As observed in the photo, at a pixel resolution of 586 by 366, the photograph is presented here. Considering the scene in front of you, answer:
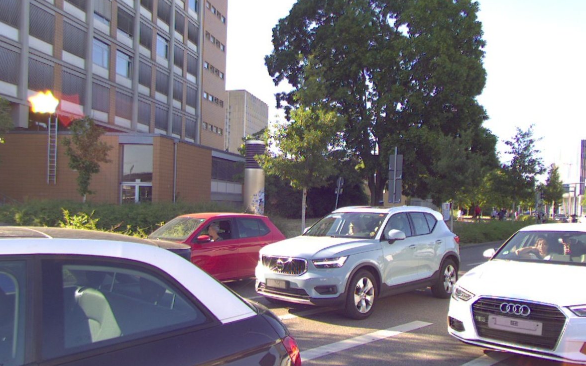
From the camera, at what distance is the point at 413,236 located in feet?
27.2

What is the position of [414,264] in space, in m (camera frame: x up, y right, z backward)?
(-1.28, 1.96, -8.15)

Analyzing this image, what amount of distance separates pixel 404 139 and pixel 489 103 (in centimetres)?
766

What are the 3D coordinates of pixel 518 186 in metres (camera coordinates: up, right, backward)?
(-0.26, 14.83, -33.95)

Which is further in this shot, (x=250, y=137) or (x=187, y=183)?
(x=187, y=183)

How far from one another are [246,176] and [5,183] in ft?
52.4

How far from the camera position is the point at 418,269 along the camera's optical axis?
837cm

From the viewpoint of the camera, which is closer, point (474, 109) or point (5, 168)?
point (5, 168)

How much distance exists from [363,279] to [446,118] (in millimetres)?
28819

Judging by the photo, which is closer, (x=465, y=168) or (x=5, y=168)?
(x=465, y=168)

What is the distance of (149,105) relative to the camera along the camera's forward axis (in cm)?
4836

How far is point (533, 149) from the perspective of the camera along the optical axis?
3343 centimetres

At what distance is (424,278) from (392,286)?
1.01 m

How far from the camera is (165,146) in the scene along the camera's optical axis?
2736cm

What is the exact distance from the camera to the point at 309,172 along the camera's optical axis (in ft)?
53.6

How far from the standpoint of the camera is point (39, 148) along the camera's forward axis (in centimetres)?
2794

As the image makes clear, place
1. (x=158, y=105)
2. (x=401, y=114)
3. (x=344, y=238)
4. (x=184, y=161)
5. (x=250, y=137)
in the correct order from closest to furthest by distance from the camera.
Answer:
(x=344, y=238) < (x=250, y=137) < (x=184, y=161) < (x=401, y=114) < (x=158, y=105)

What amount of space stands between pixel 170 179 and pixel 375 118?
14.7 meters

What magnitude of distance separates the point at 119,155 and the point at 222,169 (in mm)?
8933

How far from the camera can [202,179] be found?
104 feet

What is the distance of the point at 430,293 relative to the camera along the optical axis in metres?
9.36

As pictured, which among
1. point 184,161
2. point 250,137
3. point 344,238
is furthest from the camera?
point 184,161

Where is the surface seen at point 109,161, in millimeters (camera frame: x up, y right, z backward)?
(1139, -10303, -27224)
